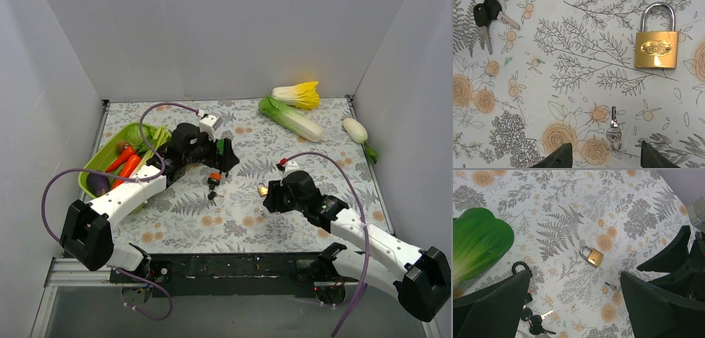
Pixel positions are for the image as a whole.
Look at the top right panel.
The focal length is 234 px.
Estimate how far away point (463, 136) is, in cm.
28.6
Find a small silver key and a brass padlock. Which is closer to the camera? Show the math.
Small silver key: pixel (613, 133), depth: about 23.0 cm
Brass padlock: pixel (656, 47), depth: about 20.1 cm
Comparison: 20.1 < 23.0
Answer: brass padlock
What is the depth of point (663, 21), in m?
0.209
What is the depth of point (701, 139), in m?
0.207
